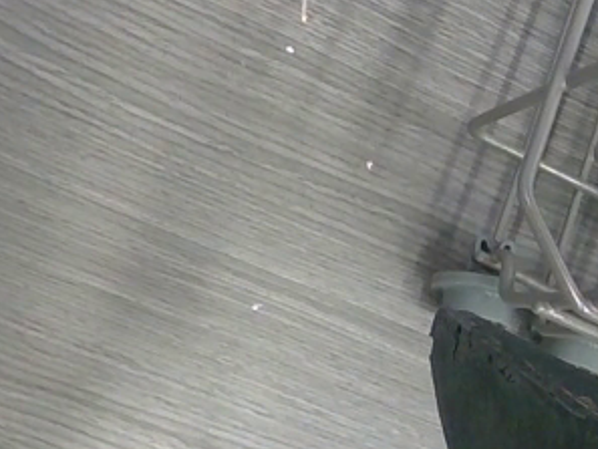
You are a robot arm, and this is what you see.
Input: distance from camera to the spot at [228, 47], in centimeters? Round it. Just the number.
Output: 30
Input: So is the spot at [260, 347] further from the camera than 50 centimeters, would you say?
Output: No
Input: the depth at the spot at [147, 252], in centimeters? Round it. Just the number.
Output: 29
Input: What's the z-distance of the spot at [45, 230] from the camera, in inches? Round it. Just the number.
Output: 11
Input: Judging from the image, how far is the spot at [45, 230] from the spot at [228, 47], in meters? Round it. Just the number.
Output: 0.10
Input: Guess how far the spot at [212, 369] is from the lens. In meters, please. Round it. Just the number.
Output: 0.30
